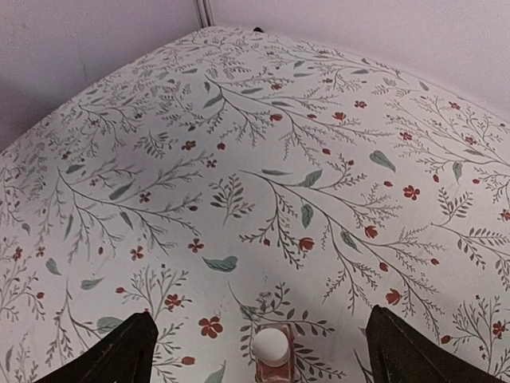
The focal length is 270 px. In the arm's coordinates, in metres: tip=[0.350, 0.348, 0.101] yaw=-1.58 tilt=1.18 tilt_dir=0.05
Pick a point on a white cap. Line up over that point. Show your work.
White cap: pixel (269, 345)
Where the gripper would land: (264, 336)
Error right in the image ~ 0.002 m
Error up in the image ~ -0.004 m
Image right, in the arm's axes = (cos(yaw), sin(yaw)) = (cos(-1.58), sin(-1.58)) = (-0.009, -1.000)
Image up, in the arm's axes = (-sin(yaw), cos(yaw)) = (1.000, -0.009)
Move = error right * image right + error up * image up = 0.002 * (-0.009, -1.000) + (-0.004) * (1.000, -0.009) = (-0.004, -0.002) m
New position = tip + move = (0.350, 0.348) + (-0.004, -0.002) = (0.346, 0.346) m
Distance to move = sqrt((-0.004)**2 + (-0.002)**2) = 0.004 m
Lined up before moving (within 0.02 m)? 0.004 < 0.02, so yes
